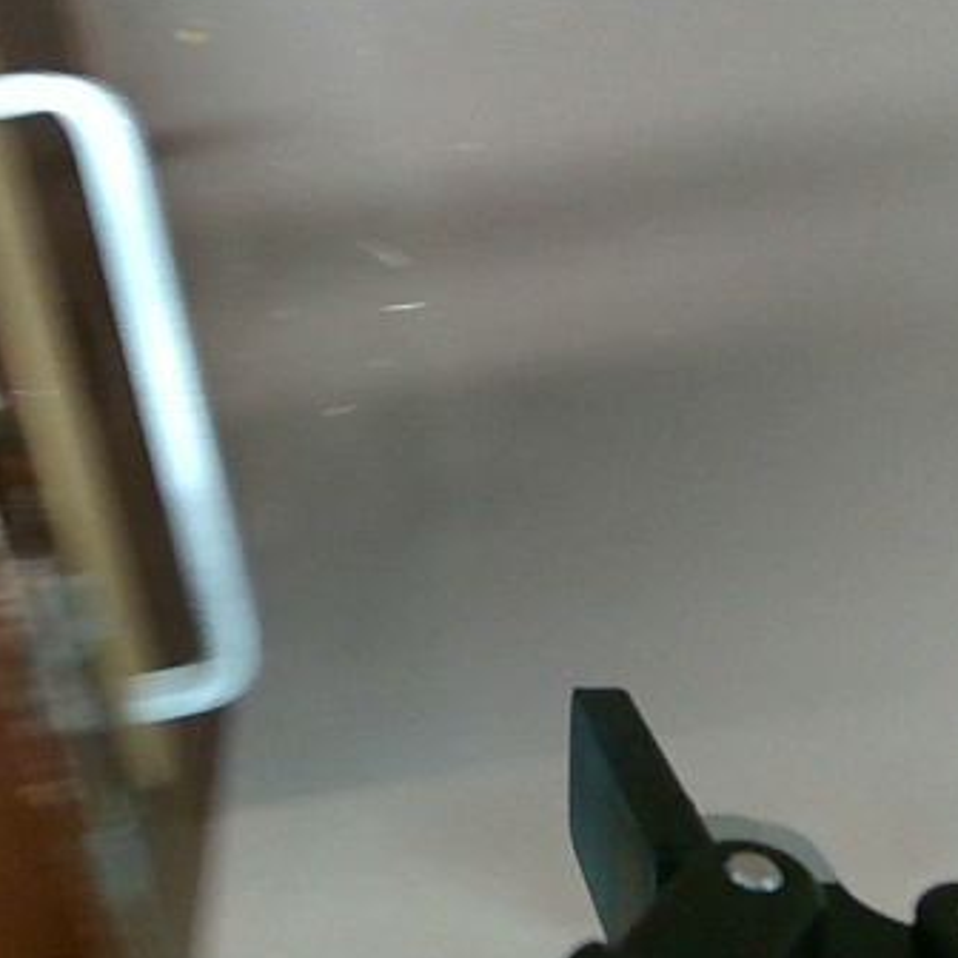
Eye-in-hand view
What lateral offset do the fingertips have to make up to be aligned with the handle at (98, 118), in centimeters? 3.8 to the left
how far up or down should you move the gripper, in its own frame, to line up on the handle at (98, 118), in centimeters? 9.8 up
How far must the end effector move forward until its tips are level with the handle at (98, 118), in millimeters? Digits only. 84
